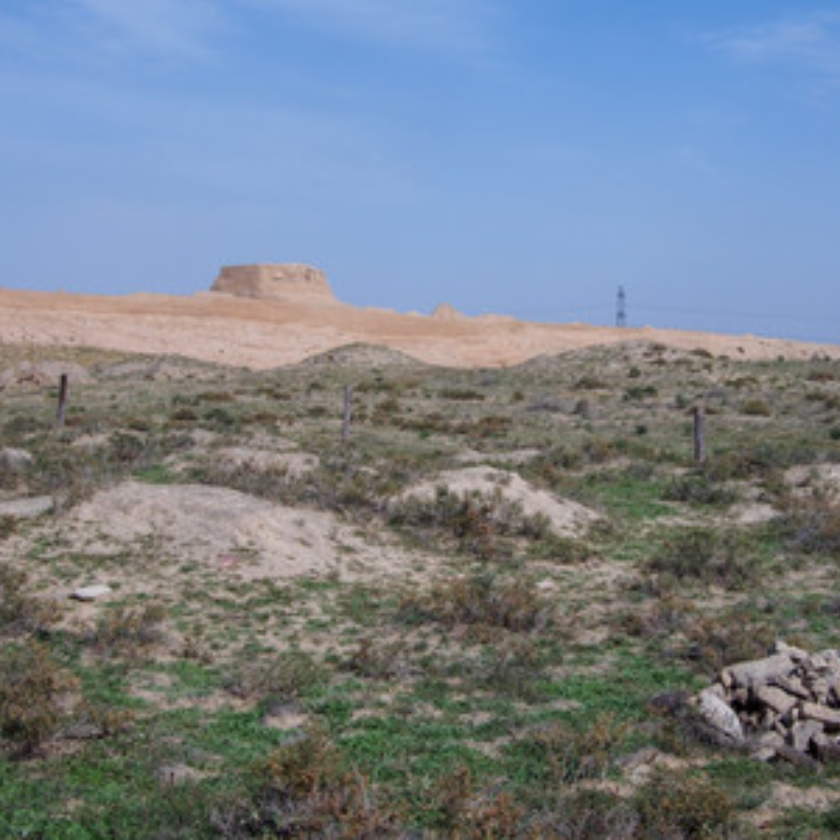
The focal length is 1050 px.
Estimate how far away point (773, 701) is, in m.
8.711
